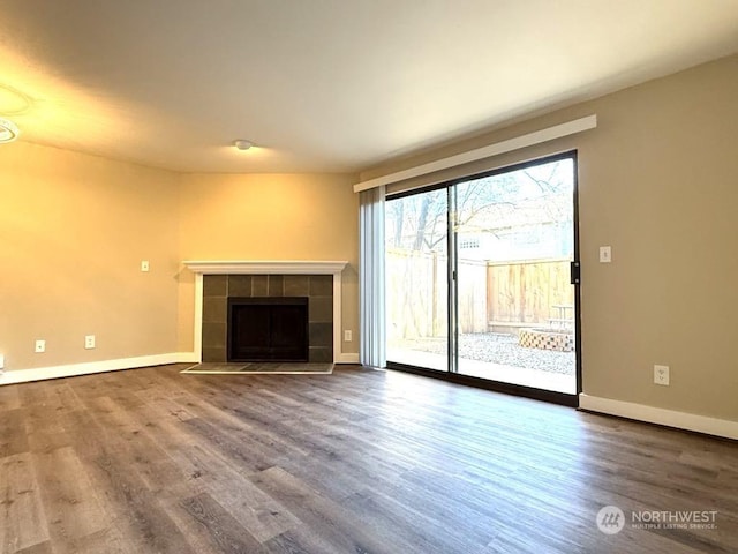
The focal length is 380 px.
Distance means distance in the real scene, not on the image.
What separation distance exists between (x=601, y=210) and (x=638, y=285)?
58 centimetres

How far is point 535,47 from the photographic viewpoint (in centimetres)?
219

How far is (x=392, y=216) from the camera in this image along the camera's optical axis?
14.4 feet

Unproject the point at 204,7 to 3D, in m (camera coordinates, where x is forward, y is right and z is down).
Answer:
(1.88, -0.81, -1.33)

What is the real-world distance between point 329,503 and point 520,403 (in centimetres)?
193

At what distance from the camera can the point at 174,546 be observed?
1.29 metres

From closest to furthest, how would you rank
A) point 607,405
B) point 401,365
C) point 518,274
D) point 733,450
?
point 733,450 < point 607,405 < point 518,274 < point 401,365

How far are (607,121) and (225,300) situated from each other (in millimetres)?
4091

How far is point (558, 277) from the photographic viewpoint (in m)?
3.05

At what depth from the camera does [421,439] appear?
2.22m

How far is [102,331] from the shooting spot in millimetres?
4055

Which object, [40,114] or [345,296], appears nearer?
[40,114]

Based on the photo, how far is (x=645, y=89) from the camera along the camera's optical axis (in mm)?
2555

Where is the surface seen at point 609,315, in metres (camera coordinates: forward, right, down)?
(2.70, 1.70, 0.27)

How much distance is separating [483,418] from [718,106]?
7.87 feet

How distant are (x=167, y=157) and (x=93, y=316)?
185 cm

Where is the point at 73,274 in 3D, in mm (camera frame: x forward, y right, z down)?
(3889, -3020, -29)

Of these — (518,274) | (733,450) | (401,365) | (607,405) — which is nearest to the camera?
(733,450)

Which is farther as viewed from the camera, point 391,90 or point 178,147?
point 178,147

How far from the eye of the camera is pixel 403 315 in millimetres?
4320

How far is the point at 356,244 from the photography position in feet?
15.0

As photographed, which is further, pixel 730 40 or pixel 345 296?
pixel 345 296

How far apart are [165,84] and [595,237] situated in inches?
126
